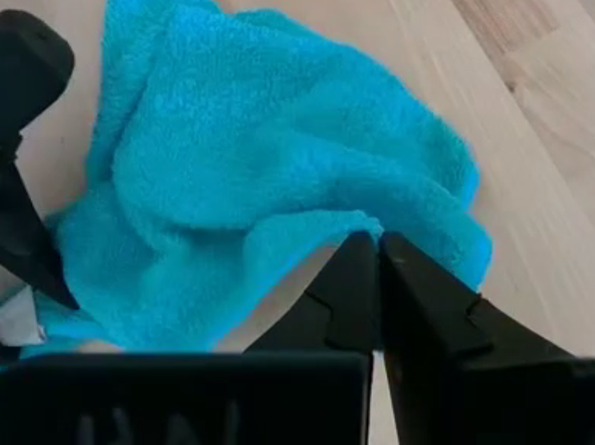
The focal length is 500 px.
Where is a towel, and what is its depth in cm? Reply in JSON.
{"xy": [272, 150], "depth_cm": 21.1}
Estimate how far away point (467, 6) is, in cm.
23.1
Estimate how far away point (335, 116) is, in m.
0.21
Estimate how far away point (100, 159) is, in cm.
23.4
